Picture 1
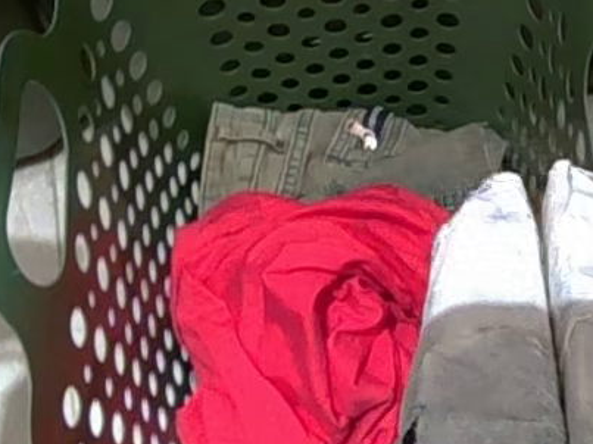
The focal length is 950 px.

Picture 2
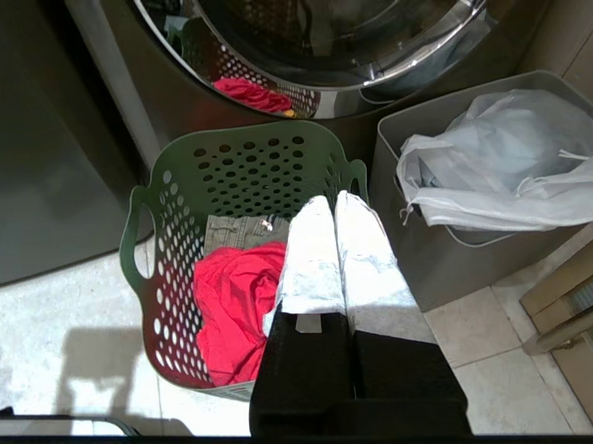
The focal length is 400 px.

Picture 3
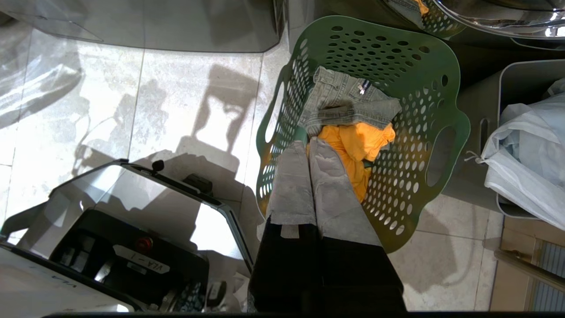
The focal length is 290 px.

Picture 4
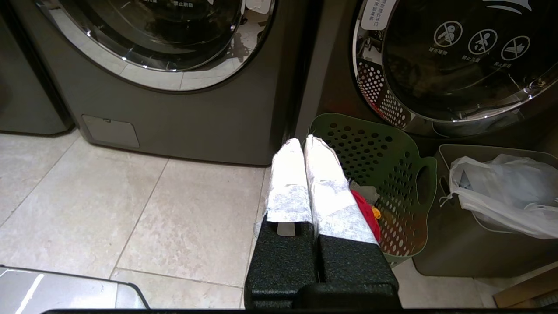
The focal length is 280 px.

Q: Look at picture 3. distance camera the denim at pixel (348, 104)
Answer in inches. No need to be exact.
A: 27 in
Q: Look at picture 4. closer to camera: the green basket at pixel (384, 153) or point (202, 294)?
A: point (202, 294)
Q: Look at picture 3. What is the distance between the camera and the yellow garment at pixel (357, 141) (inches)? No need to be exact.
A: 26 in
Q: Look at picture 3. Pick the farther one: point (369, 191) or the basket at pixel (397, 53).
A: point (369, 191)
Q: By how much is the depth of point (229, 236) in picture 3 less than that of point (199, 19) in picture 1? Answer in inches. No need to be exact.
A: 4 in
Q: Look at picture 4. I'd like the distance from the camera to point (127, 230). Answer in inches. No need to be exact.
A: 32 in
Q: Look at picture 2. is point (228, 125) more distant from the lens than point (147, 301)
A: yes
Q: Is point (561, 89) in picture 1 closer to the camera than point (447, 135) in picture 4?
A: yes
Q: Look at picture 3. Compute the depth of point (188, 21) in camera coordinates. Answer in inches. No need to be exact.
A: 25 in
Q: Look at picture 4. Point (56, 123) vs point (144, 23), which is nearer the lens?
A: point (144, 23)
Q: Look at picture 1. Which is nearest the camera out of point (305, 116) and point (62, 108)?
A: point (62, 108)
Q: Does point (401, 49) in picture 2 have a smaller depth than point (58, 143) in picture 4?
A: yes
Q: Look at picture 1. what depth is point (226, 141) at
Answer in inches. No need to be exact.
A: 27 in
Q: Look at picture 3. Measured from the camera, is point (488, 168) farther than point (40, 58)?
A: no
